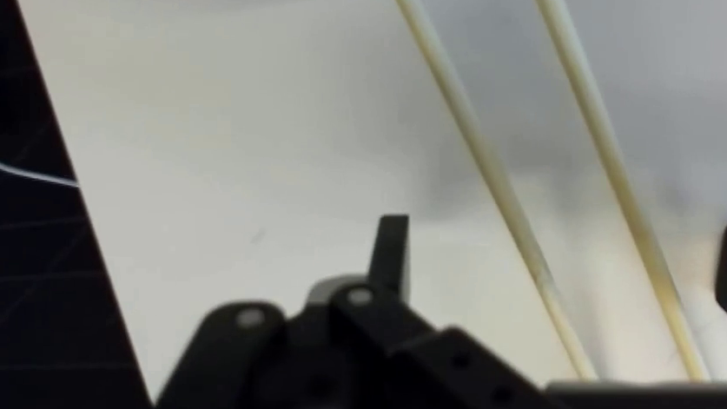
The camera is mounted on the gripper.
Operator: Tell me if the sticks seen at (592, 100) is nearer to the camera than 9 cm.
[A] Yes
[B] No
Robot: [B]
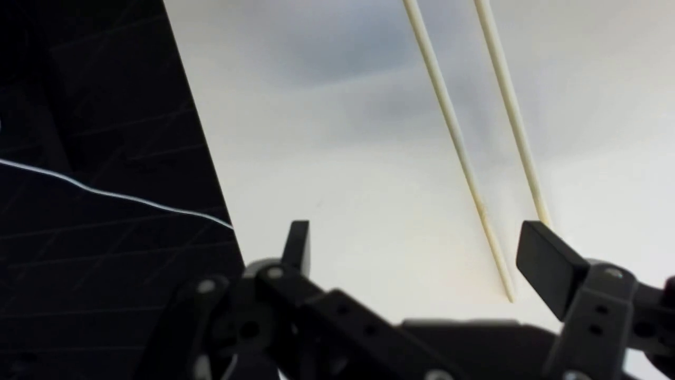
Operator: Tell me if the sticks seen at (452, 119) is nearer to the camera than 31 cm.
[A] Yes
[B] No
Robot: [A]
